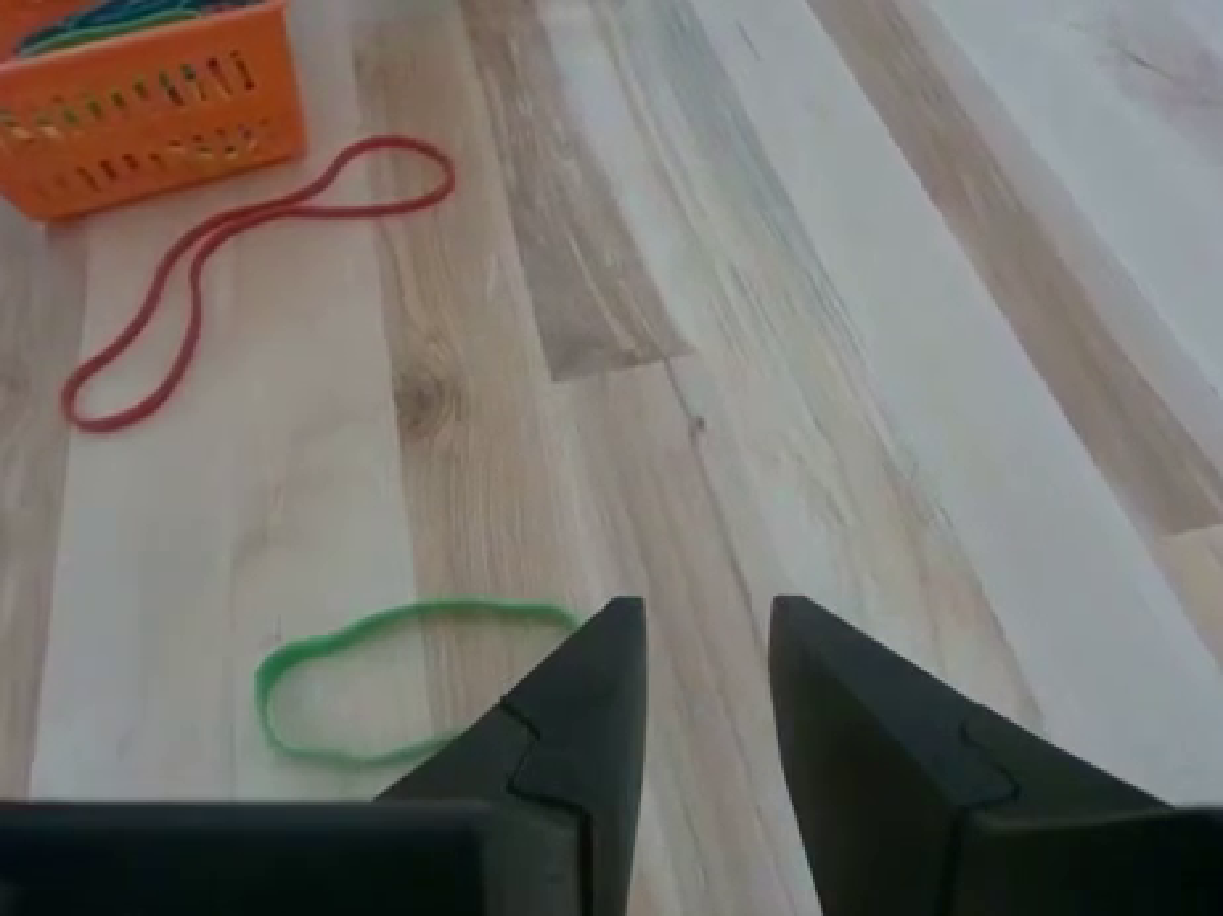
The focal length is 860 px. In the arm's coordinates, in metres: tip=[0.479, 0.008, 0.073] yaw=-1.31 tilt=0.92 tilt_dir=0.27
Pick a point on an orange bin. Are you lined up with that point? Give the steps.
Orange bin: pixel (99, 123)
Where the gripper would land if lowered straight down: (683, 787)
Offset right in the picture ≈ -0.170 m
Offset up in the picture ≈ 0.181 m
Picture right, in the arm's axes = (cos(yaw), sin(yaw)) = (cos(-1.31), sin(-1.31)) = (0.258, -0.966)
Picture up, in the arm's axes = (-sin(yaw), cos(yaw)) = (0.966, 0.258)
Move = offset right * picture right + offset up * picture up = -0.170 * (0.258, -0.966) + 0.181 * (0.966, 0.258) = (0.131, 0.211) m
Target = tip + move = (0.479, 0.008) + (0.131, 0.211) = (0.610, 0.219) m
Distance to move = sqrt(0.131^2 + 0.211^2) = 0.248 m
Lined up (within 0.02 m)? 0.248 >= 0.02, so no
